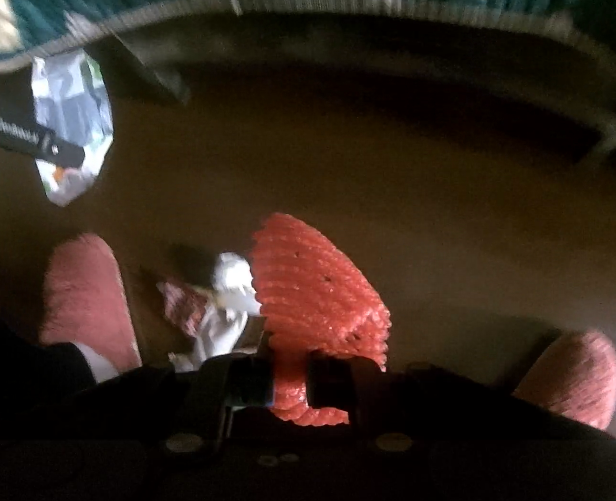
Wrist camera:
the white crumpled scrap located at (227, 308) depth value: 0.371 metres.
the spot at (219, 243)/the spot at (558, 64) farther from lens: The spot at (219, 243).
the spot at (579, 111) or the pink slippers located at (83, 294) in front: The spot at (579, 111).
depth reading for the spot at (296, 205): 0.393 metres.
